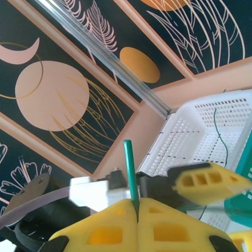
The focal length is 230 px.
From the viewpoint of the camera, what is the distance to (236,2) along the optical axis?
45.6cm

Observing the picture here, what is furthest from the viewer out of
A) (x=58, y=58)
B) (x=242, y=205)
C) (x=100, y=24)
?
(x=58, y=58)

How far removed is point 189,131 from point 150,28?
0.32 metres

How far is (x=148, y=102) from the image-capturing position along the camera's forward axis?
3.179 feet

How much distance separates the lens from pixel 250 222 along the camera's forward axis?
12.04 inches

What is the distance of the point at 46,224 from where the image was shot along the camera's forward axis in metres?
0.20

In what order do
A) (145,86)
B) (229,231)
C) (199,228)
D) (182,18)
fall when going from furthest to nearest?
(145,86) > (182,18) > (229,231) > (199,228)

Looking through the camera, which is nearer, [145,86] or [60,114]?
[60,114]

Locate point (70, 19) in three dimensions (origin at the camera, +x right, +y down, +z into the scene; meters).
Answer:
(-0.198, -0.383, 0.816)

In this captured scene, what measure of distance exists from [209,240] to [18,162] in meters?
0.79

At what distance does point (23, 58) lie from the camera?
0.77 meters

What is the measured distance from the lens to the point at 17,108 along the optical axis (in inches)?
29.68

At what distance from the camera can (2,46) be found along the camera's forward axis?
0.74 m

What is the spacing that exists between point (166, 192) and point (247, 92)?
0.39 metres

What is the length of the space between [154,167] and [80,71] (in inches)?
17.90

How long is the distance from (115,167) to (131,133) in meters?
0.15

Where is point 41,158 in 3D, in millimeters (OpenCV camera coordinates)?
(-289, 110, 779)

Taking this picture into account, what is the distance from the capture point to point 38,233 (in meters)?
0.20

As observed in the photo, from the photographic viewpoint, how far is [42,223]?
19.8 centimetres

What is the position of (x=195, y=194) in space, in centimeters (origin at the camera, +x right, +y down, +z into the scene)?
(6.1, 6.0, 19.4)

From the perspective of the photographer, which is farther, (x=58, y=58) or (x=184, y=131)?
(x=58, y=58)

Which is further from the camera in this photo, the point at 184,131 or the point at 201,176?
the point at 184,131

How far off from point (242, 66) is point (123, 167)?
56.0cm
